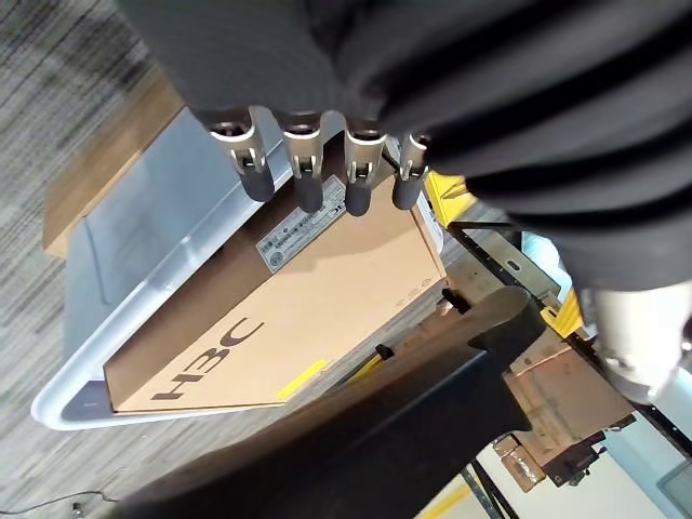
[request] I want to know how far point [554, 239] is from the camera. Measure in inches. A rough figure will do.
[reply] 3 inches
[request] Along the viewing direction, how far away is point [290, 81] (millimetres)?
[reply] 63 millimetres
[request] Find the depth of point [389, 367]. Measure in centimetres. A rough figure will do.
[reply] 6 centimetres
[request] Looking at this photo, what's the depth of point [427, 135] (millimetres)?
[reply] 68 millimetres
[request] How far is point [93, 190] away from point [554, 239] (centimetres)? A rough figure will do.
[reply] 69 centimetres
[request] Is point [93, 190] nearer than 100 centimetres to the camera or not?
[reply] yes
